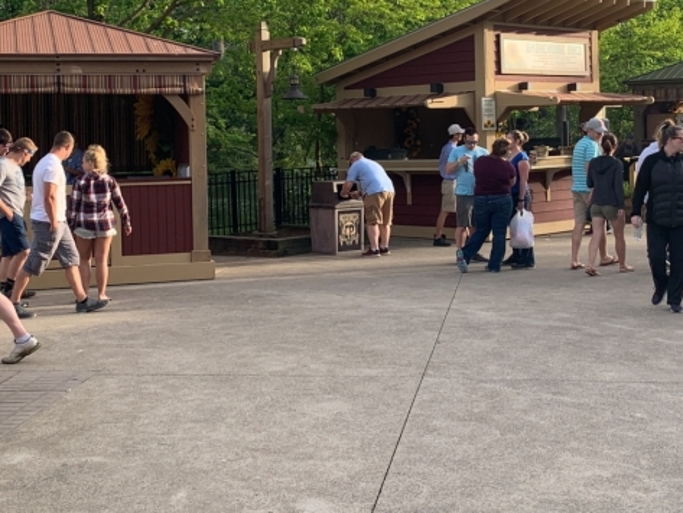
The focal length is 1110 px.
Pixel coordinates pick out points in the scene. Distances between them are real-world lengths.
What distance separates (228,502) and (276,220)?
1288cm

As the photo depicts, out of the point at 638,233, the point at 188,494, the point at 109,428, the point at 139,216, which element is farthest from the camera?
the point at 638,233

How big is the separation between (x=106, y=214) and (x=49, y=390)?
11.4ft

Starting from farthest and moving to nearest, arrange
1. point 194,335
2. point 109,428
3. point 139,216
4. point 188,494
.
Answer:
1. point 139,216
2. point 194,335
3. point 109,428
4. point 188,494

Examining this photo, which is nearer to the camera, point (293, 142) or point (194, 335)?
point (194, 335)

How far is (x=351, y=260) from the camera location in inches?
589

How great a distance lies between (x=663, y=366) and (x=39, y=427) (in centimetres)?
421

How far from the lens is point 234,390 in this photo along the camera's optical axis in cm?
737

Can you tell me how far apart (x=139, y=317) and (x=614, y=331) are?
4386mm

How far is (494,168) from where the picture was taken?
1302 cm

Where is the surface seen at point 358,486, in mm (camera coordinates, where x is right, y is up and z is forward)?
(79, -1078, 5365)

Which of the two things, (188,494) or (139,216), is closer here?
(188,494)

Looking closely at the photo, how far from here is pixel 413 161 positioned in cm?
1750

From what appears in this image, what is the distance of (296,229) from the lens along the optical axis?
18.2 meters

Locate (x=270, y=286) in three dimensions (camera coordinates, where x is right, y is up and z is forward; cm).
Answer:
(-80, -33, 1254)

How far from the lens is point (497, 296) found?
36.9ft

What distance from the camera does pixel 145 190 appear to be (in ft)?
44.3

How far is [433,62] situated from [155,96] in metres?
4.51

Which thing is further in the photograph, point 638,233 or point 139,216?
point 638,233

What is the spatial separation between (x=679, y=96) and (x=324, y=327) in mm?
16443

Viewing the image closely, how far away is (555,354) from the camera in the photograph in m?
8.32

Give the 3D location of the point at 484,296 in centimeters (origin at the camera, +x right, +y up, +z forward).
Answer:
(143, -40, 1127)

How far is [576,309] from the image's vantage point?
33.9 ft
